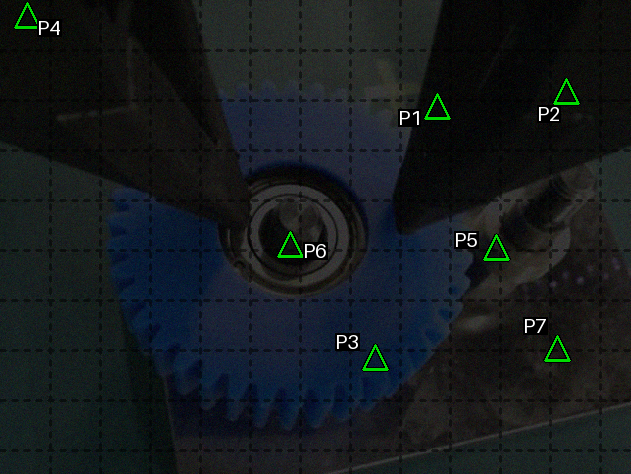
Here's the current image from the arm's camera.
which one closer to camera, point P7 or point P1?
Point P1.
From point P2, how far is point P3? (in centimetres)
~8.3 cm.
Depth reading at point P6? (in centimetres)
~15.9 cm.
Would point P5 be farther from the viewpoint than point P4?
Yes.
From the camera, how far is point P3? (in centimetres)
~15.3 cm.
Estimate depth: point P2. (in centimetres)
~8.3 cm.
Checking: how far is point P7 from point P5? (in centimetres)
~3.8 cm.
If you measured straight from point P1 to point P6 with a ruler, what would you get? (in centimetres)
~4.8 cm.
